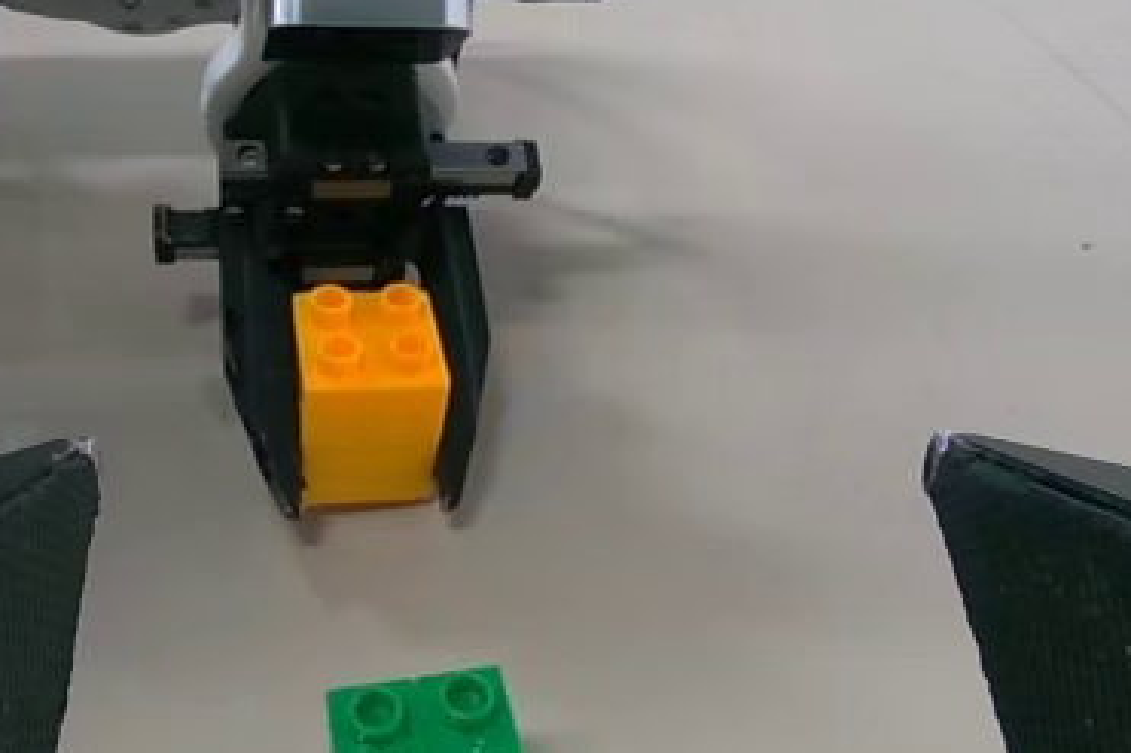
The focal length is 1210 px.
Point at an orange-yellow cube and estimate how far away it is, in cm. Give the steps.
Position in the image: (370, 346)
Edges: (368, 294), (380, 501)
Span in pixels = √((380 − 368)² + (501 − 294)²) = 207 px
Physical span ≈ 4.6 cm
Distance = focal length × physical span / span in pixels = 1210 × 4.6 / 207 = 26.9 cm
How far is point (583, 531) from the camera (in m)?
0.267
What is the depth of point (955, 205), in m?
0.357
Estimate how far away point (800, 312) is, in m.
0.321
